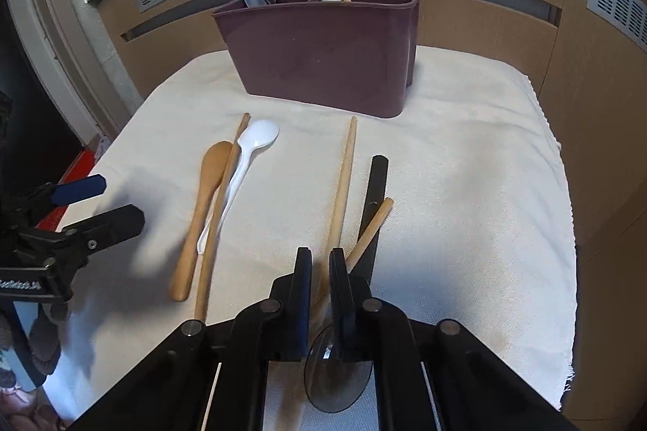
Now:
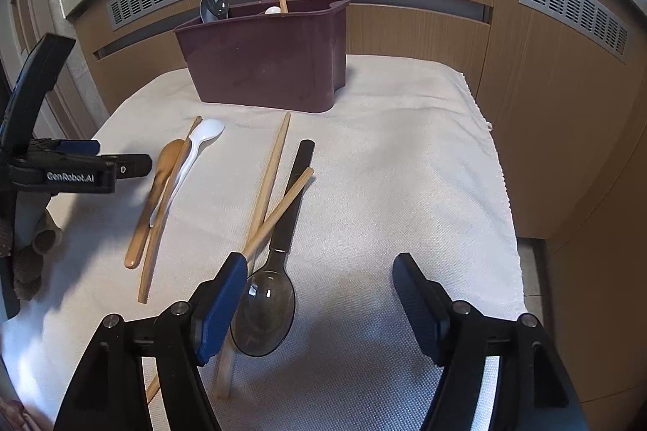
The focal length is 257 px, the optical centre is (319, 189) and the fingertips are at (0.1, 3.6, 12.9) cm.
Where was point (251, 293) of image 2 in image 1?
[326, 356]
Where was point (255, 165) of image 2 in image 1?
[320, 185]
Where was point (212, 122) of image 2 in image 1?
[264, 124]
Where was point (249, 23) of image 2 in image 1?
[306, 11]
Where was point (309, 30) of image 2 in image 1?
[382, 26]
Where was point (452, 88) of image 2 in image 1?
[524, 99]
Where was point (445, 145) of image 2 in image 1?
[524, 176]
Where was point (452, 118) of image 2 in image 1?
[528, 140]
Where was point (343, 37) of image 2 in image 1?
[414, 33]
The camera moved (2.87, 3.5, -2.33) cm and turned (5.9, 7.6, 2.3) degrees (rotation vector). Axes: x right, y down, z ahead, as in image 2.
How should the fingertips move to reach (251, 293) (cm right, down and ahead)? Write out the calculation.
Match in image 1: (326, 356)
Lens distortion: too large to triangulate
Depth ~ 12.3 cm
Right of the camera ~ -3.5 cm
Down from the camera ~ 5.5 cm
From the fingertips = (right, down, depth) - fingertips = (-3.5, 5.5, 12.3) - (0.1, 3.6, 12.9) = (-3.6, 1.9, -0.6) cm
Is that point where the fingertips would close? maybe
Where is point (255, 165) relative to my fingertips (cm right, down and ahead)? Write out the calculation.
Match in image 1: (320, 185)
Lens distortion: small
With the camera's turn undone = (320, 185) rotated by (-5.9, -7.6, -2.3) degrees = (286, 212)
Disparity in y = 212 - 165 = 47 px
Pixels from centre = 212 - 189 = 23 px
Depth = (focal length * move down - pixels from centre * move ahead) / disparity = (257 * 3.5 - 23 * (-2.33)) / 47 = (899.5 - (-53.59)) / 47 = 953.09 / 47 = 20.3 cm
Right of the camera = (x - centre x) * depth / focal length = (255 - 319) * 20.3 / 257 = -5.1 cm
Down from the camera = (y - centre y) * depth / focal length = (165 - 189) * 20.3 / 257 = -1.9 cm
From the fingertips = (right, down, depth) - fingertips = (-5.1, -1.9, 20.3) - (0.1, 3.6, 12.9) = (-5.2, -5.5, 7.4) cm
Is that point where the fingertips would close? no
